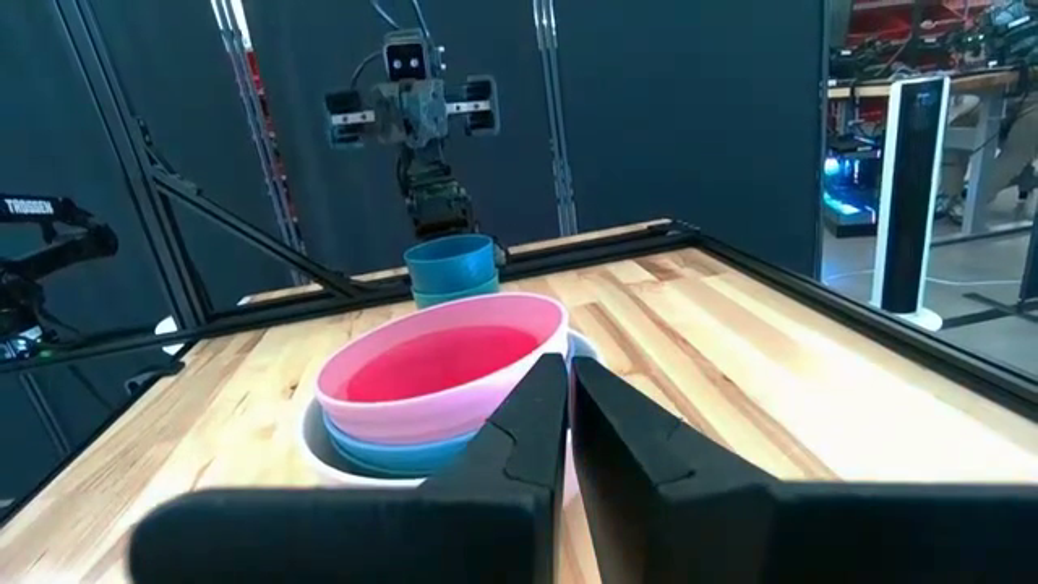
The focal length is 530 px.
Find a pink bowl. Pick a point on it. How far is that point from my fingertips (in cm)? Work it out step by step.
Where the fingertips would meet: at (570, 383), depth: about 10.9 cm
Pink bowl: at (424, 375), depth: about 37.6 cm
Ahead = object depth - fingertip depth = 37.6 - 10.9 = 26.7 cm
Right of the fingertips: about -7.9 cm
Down from the fingertips: about 4.0 cm
Total distance = sqrt(ahead^2 + right^2 + down^2) = sqrt(26.7^2 + (-7.9)^2 + 4.0^2) = 28.1 cm
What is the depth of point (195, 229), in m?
0.755
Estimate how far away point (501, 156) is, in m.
1.659
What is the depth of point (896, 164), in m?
1.992
